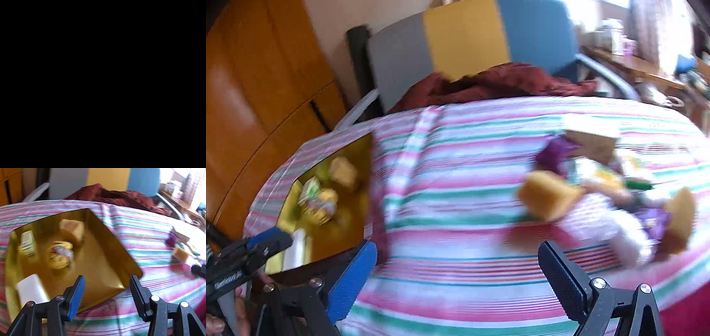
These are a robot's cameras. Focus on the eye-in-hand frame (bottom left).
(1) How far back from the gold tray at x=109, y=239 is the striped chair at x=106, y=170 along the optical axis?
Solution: About 46.4 cm.
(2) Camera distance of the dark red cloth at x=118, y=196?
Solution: About 57.3 cm.
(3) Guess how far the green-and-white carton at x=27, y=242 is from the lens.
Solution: About 22.9 cm.
